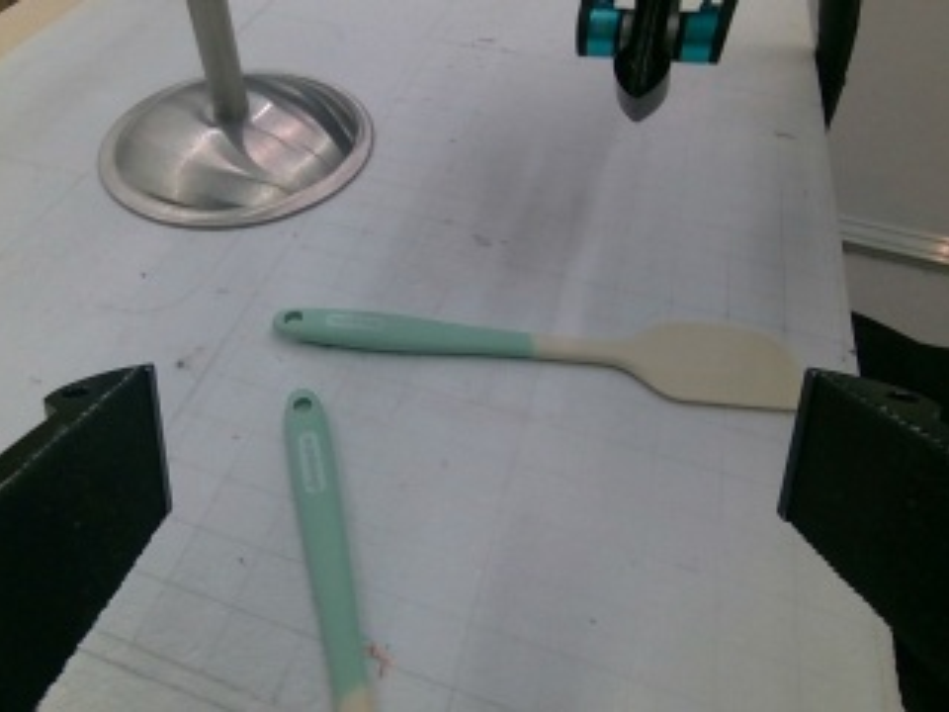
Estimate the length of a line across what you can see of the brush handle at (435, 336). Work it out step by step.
True size ~ 10.5 cm
Edges: (274, 322), (531, 345)
Apparent size = sqrt((531 - 274)**2 + (345 - 322)**2) = 258 px
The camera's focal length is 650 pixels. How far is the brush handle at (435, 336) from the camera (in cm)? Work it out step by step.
Depth = focal length * true size / apparent size = 650 * 10.5 / 258 = 26.5 cm
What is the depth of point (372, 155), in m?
0.347
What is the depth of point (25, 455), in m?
0.068
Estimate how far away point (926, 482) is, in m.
0.073
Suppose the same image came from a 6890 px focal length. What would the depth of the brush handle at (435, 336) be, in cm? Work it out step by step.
Depth = focal length * true size / apparent size = 6890 * 10.5 / 258 = 280.4 cm
